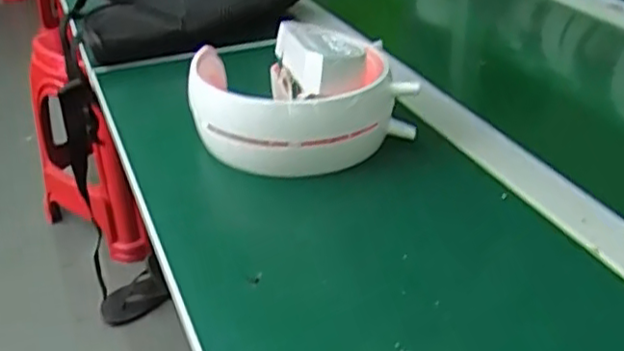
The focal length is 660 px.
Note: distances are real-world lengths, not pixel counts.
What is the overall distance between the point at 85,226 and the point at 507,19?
1021mm

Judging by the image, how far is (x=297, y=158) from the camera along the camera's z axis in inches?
19.11

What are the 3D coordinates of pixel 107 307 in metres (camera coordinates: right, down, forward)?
(-0.409, 0.263, 1.327)

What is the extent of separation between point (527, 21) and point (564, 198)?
2.216ft

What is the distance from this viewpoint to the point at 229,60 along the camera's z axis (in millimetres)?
712

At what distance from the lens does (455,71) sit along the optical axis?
1.136 m

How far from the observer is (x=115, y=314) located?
1.298 metres

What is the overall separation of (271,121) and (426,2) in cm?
86.8

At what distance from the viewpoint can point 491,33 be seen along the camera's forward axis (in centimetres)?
114.8

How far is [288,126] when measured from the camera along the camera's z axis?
0.472m

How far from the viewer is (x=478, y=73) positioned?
111.9 cm

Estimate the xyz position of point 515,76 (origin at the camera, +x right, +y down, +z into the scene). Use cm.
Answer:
(34.5, -16.7, 112.5)

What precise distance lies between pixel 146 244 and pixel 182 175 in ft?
2.937

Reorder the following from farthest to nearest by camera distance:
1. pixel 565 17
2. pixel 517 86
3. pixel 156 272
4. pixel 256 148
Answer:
pixel 156 272
pixel 517 86
pixel 565 17
pixel 256 148

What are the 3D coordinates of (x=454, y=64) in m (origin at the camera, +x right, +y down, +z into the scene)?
(0.239, -0.187, 1.120)

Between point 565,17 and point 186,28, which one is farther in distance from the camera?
point 565,17

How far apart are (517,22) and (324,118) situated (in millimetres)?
716

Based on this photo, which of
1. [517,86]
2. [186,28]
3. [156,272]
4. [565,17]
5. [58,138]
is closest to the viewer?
[186,28]

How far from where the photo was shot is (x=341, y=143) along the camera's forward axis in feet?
1.614

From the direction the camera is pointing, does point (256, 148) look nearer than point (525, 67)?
Yes

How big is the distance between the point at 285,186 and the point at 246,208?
0.064 meters

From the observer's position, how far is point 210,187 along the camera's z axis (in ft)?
1.890

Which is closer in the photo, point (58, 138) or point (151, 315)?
point (151, 315)
